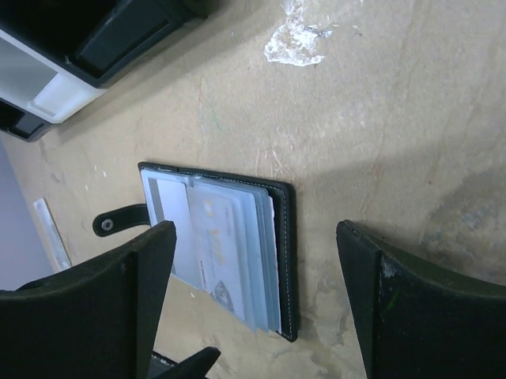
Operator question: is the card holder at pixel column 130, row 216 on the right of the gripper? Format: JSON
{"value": false}
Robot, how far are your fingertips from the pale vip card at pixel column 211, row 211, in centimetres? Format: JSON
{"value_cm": 5.8}
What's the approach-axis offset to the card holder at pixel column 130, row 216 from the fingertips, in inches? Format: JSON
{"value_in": 3.0}
